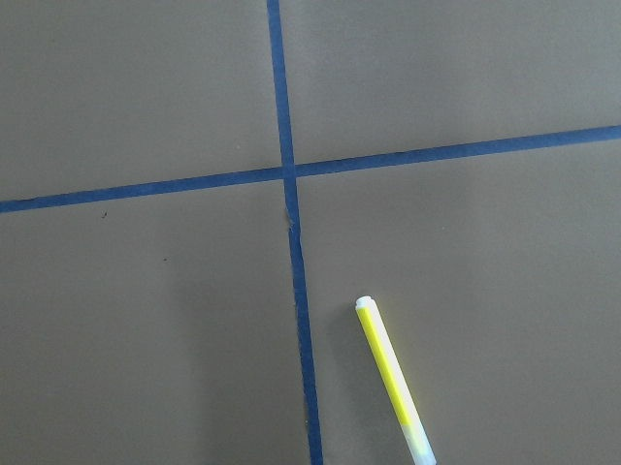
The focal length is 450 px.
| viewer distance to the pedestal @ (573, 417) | pedestal not visible |
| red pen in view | no |
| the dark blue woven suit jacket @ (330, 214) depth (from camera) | not in frame |
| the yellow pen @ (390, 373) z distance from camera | 33.6 centimeters |
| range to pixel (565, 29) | 34.2 centimeters |
